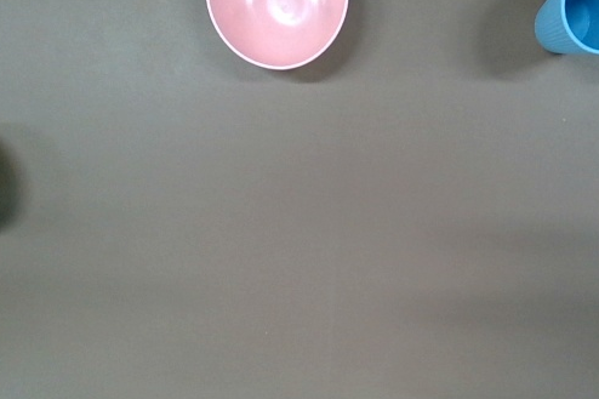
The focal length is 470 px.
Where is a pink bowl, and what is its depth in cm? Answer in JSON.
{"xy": [277, 6], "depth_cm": 47.9}
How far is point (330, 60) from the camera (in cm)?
50.1
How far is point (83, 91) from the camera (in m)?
0.52
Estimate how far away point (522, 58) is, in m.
0.49
